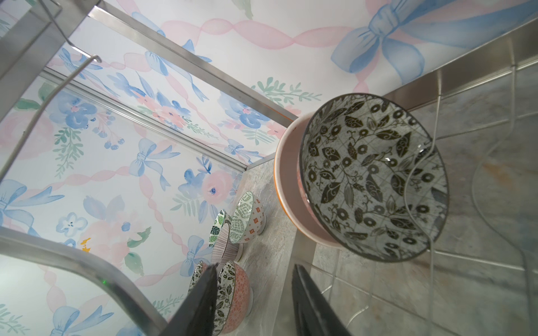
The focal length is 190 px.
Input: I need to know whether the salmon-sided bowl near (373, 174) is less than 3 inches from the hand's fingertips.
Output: no
